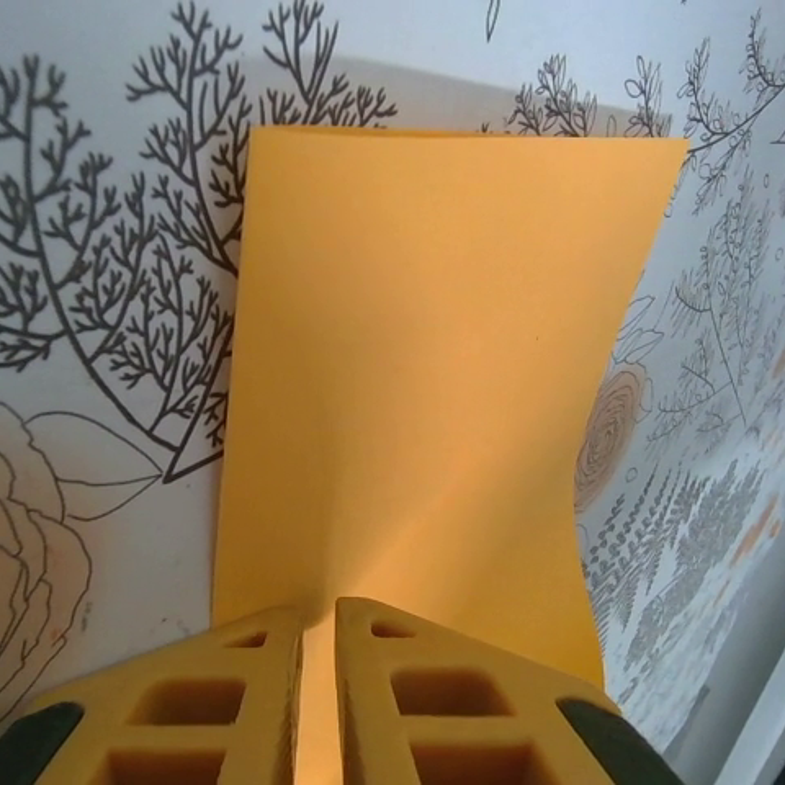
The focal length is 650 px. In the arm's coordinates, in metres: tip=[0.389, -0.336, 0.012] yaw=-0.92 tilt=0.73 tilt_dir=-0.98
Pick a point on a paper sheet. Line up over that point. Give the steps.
Paper sheet: pixel (442, 378)
Going straight down, the gripper lands at: (305, 622)
Offset right in the picture ≈ 0.025 m
Offset up in the picture ≈ 0.033 m
Picture right, in the arm's axes = (cos(yaw), sin(yaw)) = (cos(-0.92), sin(-0.92)) = (0.606, -0.796)
Picture up, in the arm's axes = (-sin(yaw), cos(yaw)) = (0.796, 0.606)
Move = offset right × picture right + offset up × picture up = 0.025 × (0.606, -0.796) + 0.033 × (0.796, 0.606) = (0.041, 0.000) m
Target = tip + move = (0.389, -0.336) + (0.041, 0.000) = (0.430, -0.336) m
Distance to move = √(0.041² + 0.000²) = 0.041 m
Lined up to begin with (within 0.02 m)? 0.041 ≥ 0.02, so no
